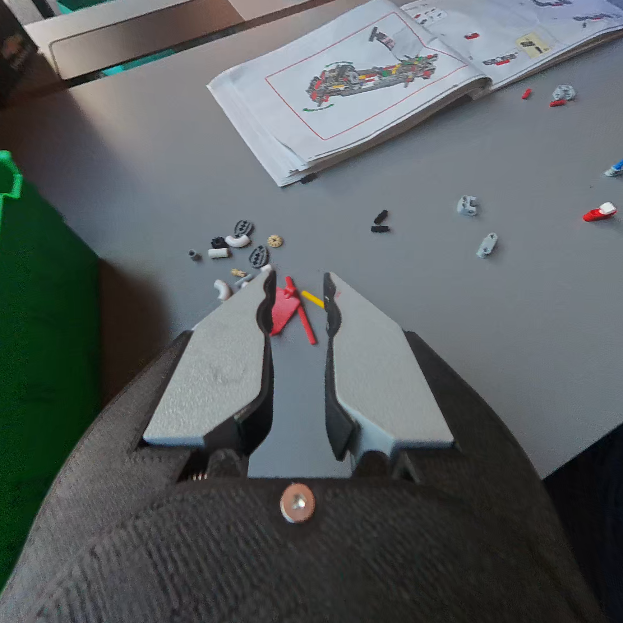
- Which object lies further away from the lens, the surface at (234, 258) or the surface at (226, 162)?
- The surface at (226, 162)
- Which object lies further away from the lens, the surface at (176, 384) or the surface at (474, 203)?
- The surface at (474, 203)
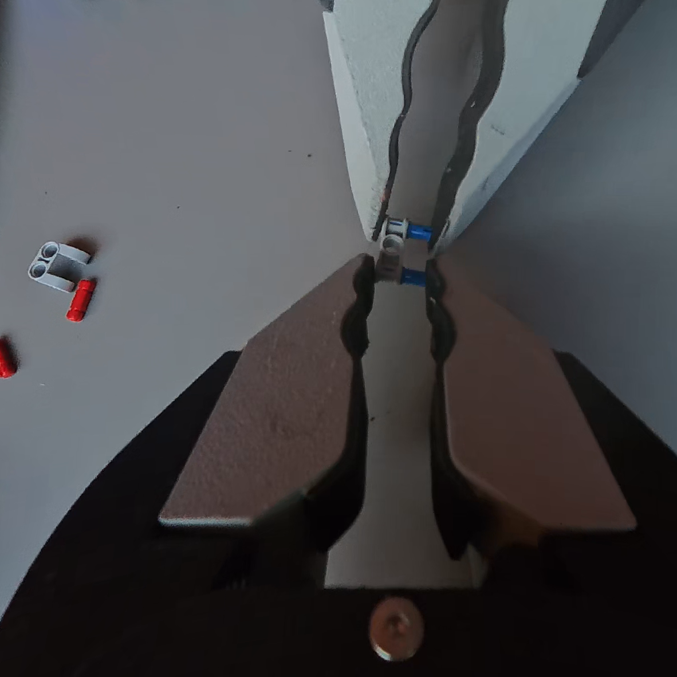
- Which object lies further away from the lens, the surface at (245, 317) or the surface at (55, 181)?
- The surface at (55, 181)
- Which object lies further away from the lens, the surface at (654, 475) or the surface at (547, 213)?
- The surface at (547, 213)
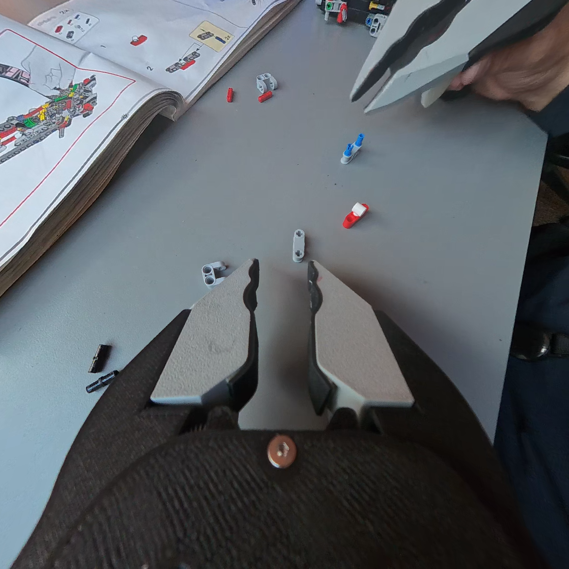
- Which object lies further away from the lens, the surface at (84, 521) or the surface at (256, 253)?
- The surface at (256, 253)
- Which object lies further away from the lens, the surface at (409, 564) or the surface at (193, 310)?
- The surface at (193, 310)
